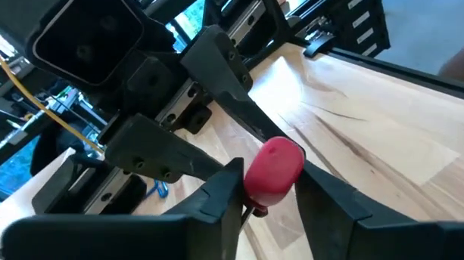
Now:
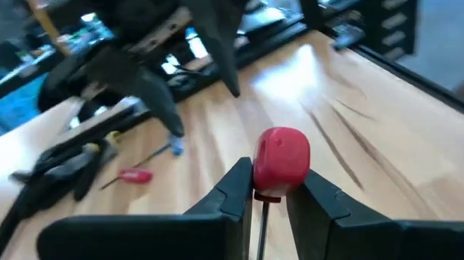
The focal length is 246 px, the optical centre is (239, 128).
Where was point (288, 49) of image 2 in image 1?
[263, 65]
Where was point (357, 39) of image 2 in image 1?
[328, 43]
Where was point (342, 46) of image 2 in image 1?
[314, 52]
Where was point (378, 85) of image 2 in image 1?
[358, 83]
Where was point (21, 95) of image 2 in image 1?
[21, 161]
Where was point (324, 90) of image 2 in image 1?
[304, 99]
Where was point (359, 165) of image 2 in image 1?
[354, 172]
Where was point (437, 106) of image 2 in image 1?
[423, 93]
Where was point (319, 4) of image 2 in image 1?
[286, 18]
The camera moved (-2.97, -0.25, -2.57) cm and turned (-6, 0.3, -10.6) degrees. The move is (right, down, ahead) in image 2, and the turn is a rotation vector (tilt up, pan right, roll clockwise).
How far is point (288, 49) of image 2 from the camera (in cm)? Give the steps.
In image 1: (263, 65)
Lens distortion: small
With the camera's turn undone = (263, 65) rotated by (6, -0.3, 10.6) degrees = (276, 43)
Parallax in x = 276 - 288 = -12 px
Pixels from centre = 276 - 239 = 37 px
Depth = (focal length * move right - pixels from centre * move ahead) / parallax = (246 * (-2.97) - 37 * (-2.57)) / (-12) = (-730.62 - (-95.09)) / (-12) = -635.53 / (-12) = 53.0 cm
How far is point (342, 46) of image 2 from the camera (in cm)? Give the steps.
In image 1: (314, 52)
Lens distortion: small
With the camera's turn undone = (314, 52) rotated by (6, -0.3, 10.6) degrees = (331, 39)
Parallax in x = 331 - 342 = -11 px
Pixels from centre = 331 - 239 = 92 px
Depth = (focal length * move right - pixels from centre * move ahead) / parallax = (246 * (-2.97) - 92 * (-2.57)) / (-11) = (-730.62 - (-236.44)) / (-11) = -494.18 / (-11) = 44.9 cm
